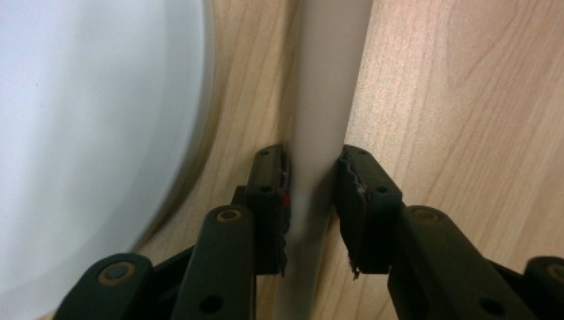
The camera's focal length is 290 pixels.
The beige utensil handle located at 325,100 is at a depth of 8 centimeters.
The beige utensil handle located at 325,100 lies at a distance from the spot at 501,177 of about 8 centimeters.
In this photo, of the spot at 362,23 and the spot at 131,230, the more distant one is the spot at 131,230.
